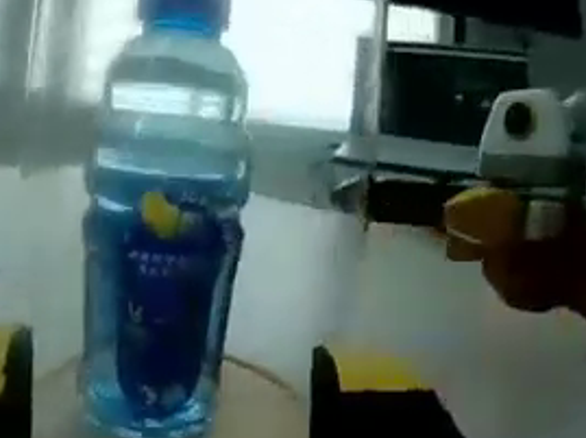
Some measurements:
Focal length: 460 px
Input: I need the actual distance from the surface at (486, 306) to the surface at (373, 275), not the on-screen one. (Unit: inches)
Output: Between the surface at (486, 306) and the surface at (373, 275), the distance is 5.9 inches.
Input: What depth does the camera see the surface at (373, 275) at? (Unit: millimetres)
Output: Seen from the camera, the surface at (373, 275) lies at a depth of 569 millimetres.
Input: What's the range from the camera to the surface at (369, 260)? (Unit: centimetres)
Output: The surface at (369, 260) sits 64.1 centimetres from the camera.
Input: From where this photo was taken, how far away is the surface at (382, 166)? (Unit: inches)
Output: The camera sees the surface at (382, 166) at a depth of 30.9 inches.
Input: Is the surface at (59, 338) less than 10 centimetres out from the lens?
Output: no
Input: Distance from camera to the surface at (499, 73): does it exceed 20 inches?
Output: yes
